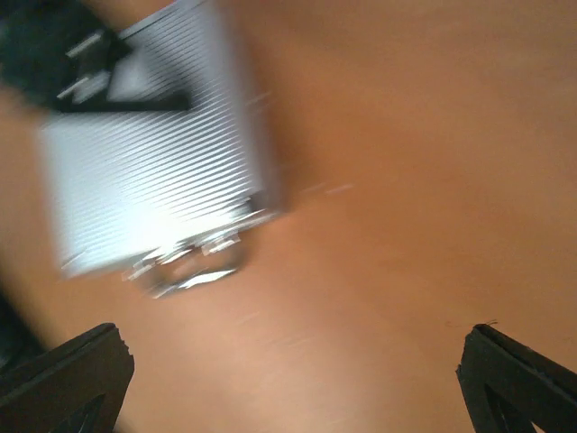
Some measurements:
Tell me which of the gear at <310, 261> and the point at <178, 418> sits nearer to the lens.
I'd need a view that shows the gear, and this one doesn't.
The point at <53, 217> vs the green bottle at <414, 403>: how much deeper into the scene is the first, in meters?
I can't see the green bottle here.
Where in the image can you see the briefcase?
<154, 180>
